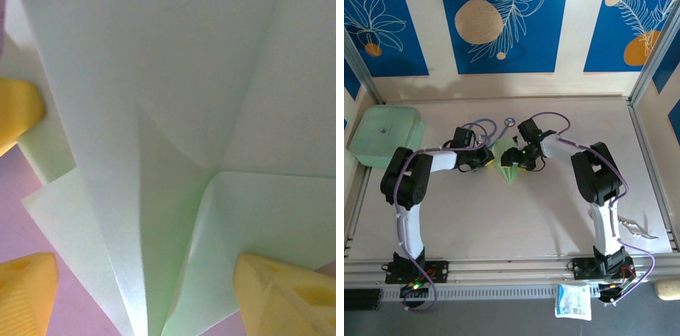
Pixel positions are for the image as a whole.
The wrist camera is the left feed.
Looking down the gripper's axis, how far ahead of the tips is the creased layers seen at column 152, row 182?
1.9 centimetres

